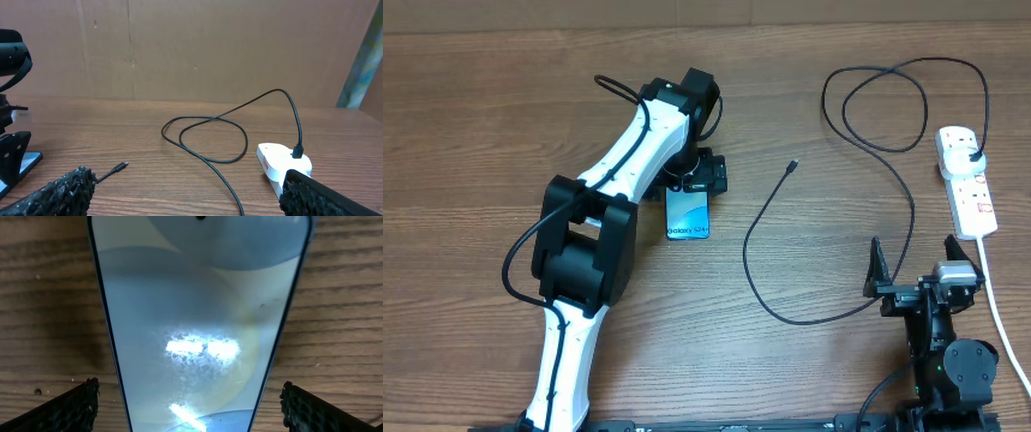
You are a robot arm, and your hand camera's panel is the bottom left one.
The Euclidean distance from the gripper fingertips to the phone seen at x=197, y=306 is 1.7 in.
